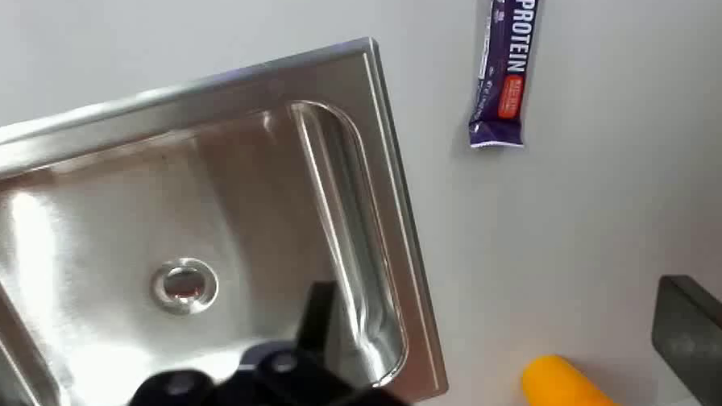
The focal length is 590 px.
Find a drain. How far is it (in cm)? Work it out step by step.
Position in the image: (185, 279)
Edges: (151, 285), (217, 285)
Size in the image = 217 − 151 = 66 px
Actual size ≈ 6.3 cm
Depth = focal length × actual size ÷ size in the image = 590 × 6.3 ÷ 66 = 56.3 cm
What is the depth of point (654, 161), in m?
0.58
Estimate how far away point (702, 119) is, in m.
0.57
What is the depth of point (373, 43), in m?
0.47
